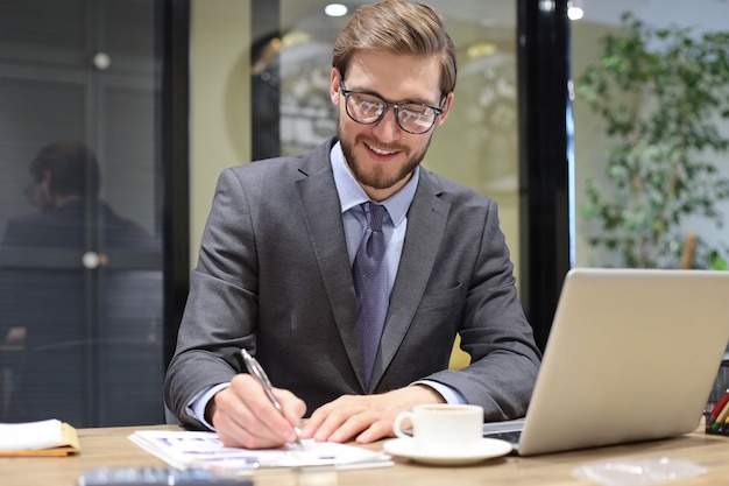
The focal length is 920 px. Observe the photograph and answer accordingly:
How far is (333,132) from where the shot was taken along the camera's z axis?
12.6 feet

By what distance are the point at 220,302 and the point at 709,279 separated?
2.98 feet

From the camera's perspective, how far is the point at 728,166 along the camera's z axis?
175 inches

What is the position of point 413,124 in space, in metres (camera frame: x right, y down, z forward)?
(0.10, -0.25, 1.90)

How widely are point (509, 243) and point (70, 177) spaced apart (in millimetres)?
1951

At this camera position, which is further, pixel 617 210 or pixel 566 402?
pixel 617 210

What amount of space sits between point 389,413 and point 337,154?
0.81 m

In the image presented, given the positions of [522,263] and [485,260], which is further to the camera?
[522,263]

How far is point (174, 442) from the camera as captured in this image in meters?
1.33

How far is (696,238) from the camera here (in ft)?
14.4

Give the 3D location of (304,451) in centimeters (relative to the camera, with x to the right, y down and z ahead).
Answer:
(-8, 28, 125)

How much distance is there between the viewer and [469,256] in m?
2.05

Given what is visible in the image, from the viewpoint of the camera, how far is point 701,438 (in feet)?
4.82

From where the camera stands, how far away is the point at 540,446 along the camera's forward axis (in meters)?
1.26

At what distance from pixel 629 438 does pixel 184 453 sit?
66 centimetres

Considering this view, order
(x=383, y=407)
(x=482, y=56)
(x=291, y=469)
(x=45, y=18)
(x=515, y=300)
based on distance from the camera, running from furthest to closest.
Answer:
(x=482, y=56) → (x=45, y=18) → (x=515, y=300) → (x=383, y=407) → (x=291, y=469)

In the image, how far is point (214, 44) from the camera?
12.0 ft

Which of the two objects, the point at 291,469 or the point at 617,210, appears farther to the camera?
the point at 617,210

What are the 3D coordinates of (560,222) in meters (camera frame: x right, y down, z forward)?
(0.91, -0.10, 4.26)

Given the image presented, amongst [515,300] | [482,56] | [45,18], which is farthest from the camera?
[482,56]

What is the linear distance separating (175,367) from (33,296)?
1.95 meters

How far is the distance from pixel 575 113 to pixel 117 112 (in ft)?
6.97

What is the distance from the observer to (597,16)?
439cm
